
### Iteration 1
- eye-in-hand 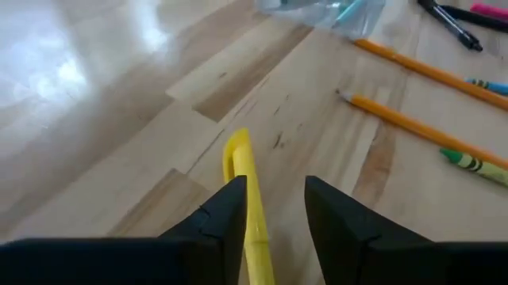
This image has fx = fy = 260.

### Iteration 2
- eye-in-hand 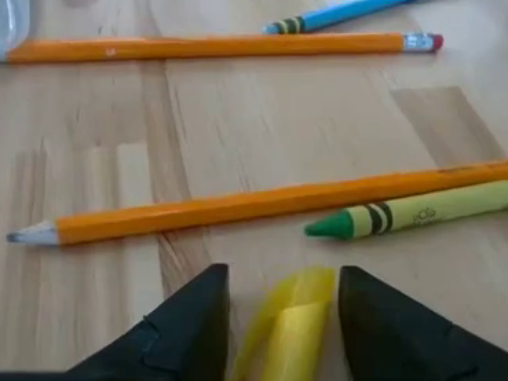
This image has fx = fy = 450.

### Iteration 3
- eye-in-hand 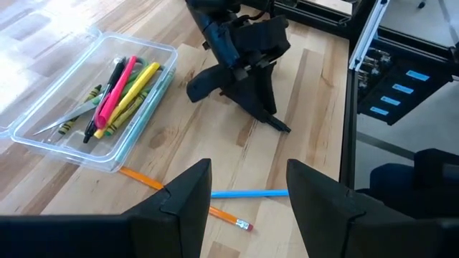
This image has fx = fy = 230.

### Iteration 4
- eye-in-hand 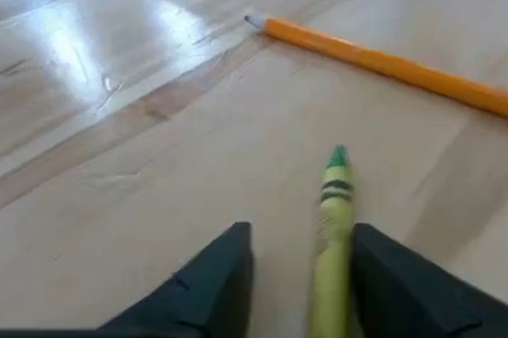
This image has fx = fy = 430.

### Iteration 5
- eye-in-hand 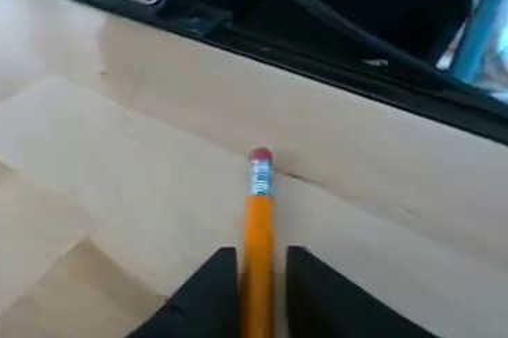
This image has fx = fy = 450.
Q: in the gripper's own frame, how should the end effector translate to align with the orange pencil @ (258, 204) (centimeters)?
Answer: left: 0.2 cm / up: 1.8 cm
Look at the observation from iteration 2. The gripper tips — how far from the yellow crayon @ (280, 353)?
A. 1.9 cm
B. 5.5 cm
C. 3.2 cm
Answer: A. 1.9 cm
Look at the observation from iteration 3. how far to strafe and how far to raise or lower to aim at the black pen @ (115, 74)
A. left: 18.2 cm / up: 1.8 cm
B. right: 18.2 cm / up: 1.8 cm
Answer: A. left: 18.2 cm / up: 1.8 cm
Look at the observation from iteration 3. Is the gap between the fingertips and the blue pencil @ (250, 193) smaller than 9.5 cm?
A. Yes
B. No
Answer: B. No
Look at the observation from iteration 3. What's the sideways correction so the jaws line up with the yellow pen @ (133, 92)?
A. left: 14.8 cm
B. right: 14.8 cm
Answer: A. left: 14.8 cm
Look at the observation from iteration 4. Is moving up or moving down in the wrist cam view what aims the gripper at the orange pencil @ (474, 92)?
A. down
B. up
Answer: B. up
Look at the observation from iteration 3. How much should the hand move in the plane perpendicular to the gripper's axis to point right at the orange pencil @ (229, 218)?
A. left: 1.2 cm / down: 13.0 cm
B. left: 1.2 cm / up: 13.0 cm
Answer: A. left: 1.2 cm / down: 13.0 cm
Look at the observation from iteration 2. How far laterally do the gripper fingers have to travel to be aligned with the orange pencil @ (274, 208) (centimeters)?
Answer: left: 0.3 cm
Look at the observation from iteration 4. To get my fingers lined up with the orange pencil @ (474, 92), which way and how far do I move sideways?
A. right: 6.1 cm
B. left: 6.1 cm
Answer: A. right: 6.1 cm
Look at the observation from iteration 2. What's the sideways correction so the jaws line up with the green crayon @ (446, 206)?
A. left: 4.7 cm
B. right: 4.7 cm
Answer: B. right: 4.7 cm
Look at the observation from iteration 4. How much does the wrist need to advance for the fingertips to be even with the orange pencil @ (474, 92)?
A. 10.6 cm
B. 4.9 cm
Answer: B. 4.9 cm
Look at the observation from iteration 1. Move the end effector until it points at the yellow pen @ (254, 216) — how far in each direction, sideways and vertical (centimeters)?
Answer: left: 1.1 cm / down: 1.7 cm
